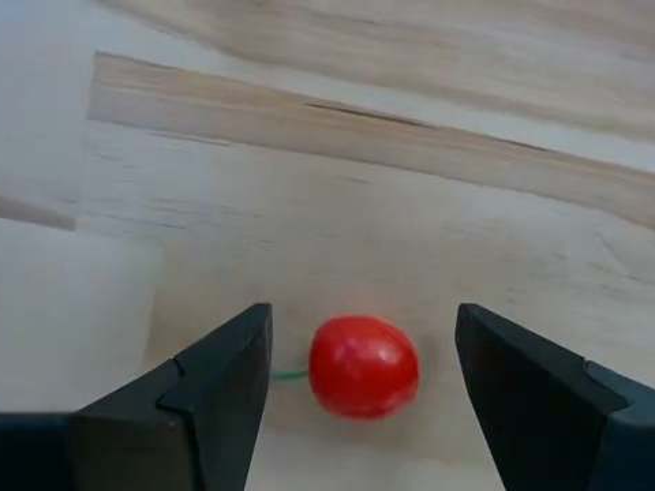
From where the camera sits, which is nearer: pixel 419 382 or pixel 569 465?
pixel 569 465

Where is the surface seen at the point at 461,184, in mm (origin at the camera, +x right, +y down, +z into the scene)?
(34, -15, 110)

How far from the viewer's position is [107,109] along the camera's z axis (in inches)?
4.17

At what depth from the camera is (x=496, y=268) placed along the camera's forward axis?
11.3 centimetres

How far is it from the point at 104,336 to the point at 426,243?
86 millimetres

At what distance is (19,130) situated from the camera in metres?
0.106

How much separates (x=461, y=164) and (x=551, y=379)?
0.058 m

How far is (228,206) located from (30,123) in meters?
0.051

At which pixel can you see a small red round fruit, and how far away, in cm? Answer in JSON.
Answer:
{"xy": [363, 367], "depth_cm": 10.2}

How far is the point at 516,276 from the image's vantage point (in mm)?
114

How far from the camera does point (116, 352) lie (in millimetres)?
114

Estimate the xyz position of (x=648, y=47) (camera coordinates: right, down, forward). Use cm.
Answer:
(7.9, -4.9, 10.6)

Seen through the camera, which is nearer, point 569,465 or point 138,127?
point 569,465

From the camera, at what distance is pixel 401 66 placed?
0.347 feet

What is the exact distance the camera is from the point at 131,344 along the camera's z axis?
11.4 centimetres

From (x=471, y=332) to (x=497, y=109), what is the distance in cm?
5.4

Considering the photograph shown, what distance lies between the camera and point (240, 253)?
111mm
